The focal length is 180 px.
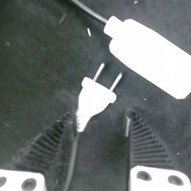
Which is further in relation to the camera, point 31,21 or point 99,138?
point 99,138

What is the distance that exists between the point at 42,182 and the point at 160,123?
0.321 ft

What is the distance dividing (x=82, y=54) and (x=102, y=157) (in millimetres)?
84

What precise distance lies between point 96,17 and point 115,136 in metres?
0.087

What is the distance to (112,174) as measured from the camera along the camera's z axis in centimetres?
15.4

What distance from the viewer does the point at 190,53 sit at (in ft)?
0.397

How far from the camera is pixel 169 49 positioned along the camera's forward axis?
104mm

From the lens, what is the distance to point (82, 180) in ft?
0.515

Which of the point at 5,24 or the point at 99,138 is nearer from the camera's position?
the point at 5,24

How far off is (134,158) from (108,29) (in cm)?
7.4

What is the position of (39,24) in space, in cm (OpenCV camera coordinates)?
(-3.6, -4.5, 11.4)

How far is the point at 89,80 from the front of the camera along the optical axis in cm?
12.6

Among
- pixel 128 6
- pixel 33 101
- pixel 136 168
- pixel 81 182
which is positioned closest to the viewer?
pixel 136 168

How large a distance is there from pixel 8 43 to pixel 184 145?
0.488 ft

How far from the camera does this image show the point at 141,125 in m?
0.112

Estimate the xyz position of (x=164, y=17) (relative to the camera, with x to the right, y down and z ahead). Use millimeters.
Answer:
(42, -48, 113)

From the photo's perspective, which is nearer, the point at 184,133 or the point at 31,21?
the point at 31,21

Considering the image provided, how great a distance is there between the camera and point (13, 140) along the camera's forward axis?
14.4 centimetres

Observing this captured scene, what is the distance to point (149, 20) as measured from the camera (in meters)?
0.114

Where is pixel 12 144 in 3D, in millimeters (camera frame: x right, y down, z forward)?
(-67, 39, 145)

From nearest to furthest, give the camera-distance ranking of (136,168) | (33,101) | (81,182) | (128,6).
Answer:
(136,168)
(128,6)
(33,101)
(81,182)

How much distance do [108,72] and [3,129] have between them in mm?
92

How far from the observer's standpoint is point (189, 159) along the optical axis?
0.149m
